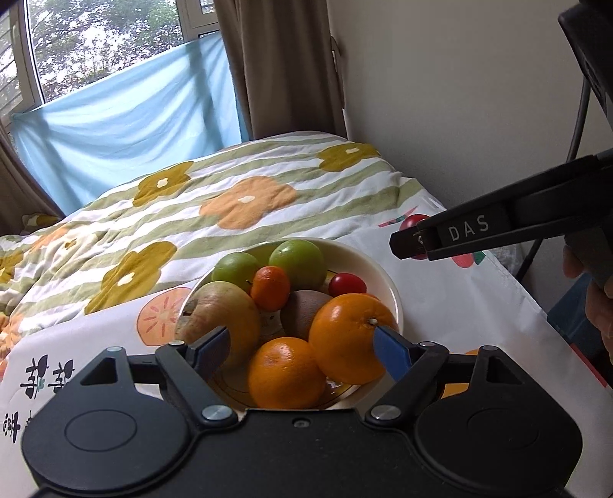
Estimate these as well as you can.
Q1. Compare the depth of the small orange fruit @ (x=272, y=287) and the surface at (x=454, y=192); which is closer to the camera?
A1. the small orange fruit @ (x=272, y=287)

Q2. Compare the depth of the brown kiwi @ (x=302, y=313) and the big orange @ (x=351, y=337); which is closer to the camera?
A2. the big orange

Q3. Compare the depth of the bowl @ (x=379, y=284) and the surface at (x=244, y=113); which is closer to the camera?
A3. the bowl @ (x=379, y=284)

